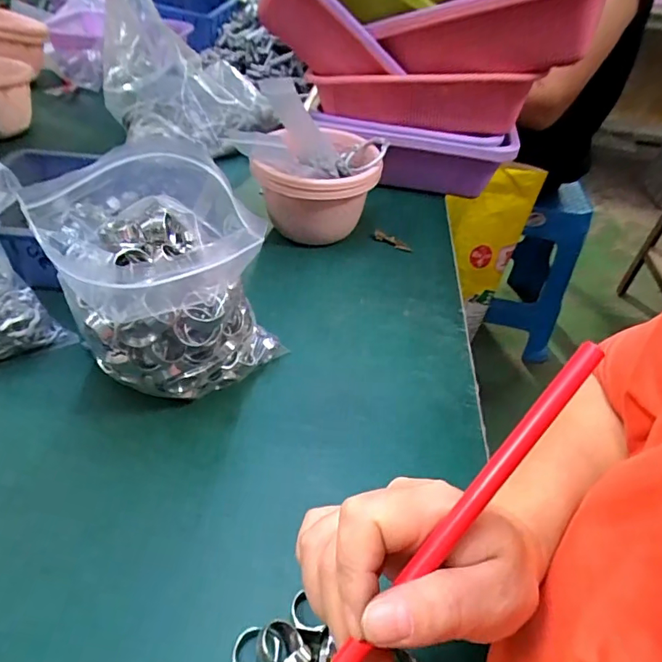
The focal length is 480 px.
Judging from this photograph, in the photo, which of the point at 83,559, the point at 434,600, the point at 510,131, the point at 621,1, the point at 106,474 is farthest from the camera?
the point at 621,1

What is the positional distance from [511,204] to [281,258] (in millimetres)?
577

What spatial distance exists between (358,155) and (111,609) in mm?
492

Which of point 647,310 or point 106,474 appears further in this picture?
point 647,310

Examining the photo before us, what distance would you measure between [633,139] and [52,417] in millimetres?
2161

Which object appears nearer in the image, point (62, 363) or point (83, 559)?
point (83, 559)

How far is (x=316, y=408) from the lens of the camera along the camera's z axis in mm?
413

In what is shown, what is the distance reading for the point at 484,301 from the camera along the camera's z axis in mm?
1076

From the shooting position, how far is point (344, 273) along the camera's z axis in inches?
21.40

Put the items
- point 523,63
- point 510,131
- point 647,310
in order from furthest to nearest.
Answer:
1. point 647,310
2. point 510,131
3. point 523,63

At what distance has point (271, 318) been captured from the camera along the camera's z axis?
1.545ft

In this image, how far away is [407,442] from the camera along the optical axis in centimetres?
40.0

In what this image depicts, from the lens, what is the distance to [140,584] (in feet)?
0.978

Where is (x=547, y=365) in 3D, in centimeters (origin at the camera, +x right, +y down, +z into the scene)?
(60.7, 9.6, 135.7)

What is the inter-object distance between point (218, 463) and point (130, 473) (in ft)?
0.211

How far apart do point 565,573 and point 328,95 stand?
1.913ft

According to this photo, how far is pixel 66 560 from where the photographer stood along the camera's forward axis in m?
0.306

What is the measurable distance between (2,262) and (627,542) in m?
0.482

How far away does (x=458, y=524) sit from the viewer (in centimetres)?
18.2

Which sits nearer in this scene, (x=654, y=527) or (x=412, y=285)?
(x=654, y=527)

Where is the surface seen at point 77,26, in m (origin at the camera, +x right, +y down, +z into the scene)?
(-0.583, -0.701, 1.109)

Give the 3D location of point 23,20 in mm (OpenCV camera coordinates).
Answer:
(-552, -558, 864)

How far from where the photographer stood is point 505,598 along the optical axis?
18.2 cm
